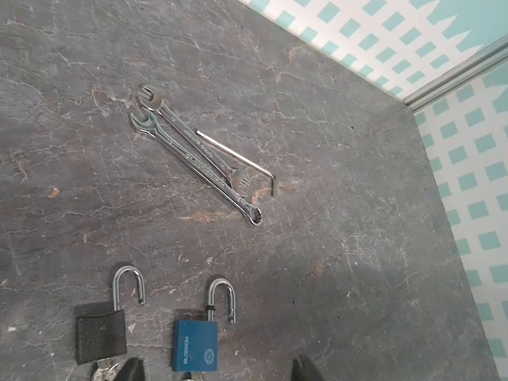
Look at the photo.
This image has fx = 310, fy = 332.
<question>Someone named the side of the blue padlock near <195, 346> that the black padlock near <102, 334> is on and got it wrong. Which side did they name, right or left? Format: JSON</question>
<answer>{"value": "right"}</answer>
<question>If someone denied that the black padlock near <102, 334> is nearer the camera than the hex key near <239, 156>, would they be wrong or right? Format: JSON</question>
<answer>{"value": "wrong"}</answer>
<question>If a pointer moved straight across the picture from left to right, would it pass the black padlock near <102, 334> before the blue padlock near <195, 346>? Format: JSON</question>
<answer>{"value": "yes"}</answer>
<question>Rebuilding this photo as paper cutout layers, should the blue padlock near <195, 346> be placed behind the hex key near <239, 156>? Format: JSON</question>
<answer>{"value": "no"}</answer>
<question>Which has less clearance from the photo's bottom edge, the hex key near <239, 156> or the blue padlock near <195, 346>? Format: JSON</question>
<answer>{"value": "the blue padlock"}</answer>
